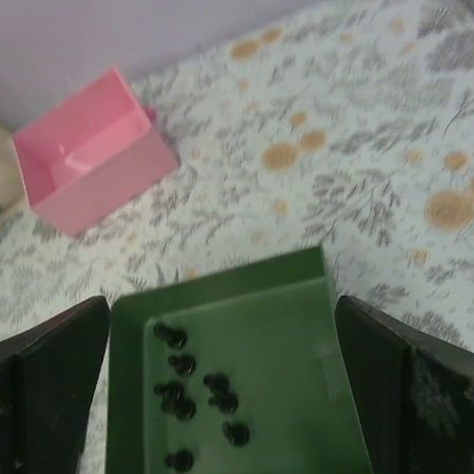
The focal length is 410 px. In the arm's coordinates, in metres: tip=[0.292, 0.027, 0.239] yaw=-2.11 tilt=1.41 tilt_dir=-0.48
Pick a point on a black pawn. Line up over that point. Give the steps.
Black pawn: pixel (180, 461)
Spot straight below the gripper: (325, 408)
Error right in the picture ≈ -0.124 m
Error up in the picture ≈ -0.036 m
Picture right, in the arm's axes = (cos(yaw), sin(yaw)) = (cos(-2.11), sin(-2.11)) = (-0.513, -0.858)
Picture up, in the arm's axes = (-sin(yaw), cos(yaw)) = (0.858, -0.513)
Move = error right × picture right + error up × picture up = -0.124 × (-0.513, -0.858) + (-0.036) × (0.858, -0.513) = (0.033, 0.125) m
Target = tip + move = (0.292, 0.027) + (0.033, 0.125) = (0.325, 0.152) m
Length of the move = √(0.033² + 0.125²) = 0.129 m
Already lined up (within 0.02 m)? 0.129 ≥ 0.02, so no
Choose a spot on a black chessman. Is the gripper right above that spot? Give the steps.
Black chessman: pixel (172, 336)
Spot straight below the gripper: (325, 408)
Error right in the picture ≈ -0.134 m
Error up in the picture ≈ 0.072 m
Picture right, in the arm's axes = (cos(yaw), sin(yaw)) = (cos(-2.11), sin(-2.11)) = (-0.513, -0.858)
Picture up, in the arm's axes = (-sin(yaw), cos(yaw)) = (0.858, -0.513)
Move = error right × picture right + error up × picture up = -0.134 × (-0.513, -0.858) + 0.072 × (0.858, -0.513) = (0.131, 0.078) m
Target = tip + move = (0.292, 0.027) + (0.131, 0.078) = (0.423, 0.105) m
Length of the move = √(0.131² + 0.078²) = 0.152 m
Lined up (within 0.02 m)? 0.152 ≥ 0.02, so no
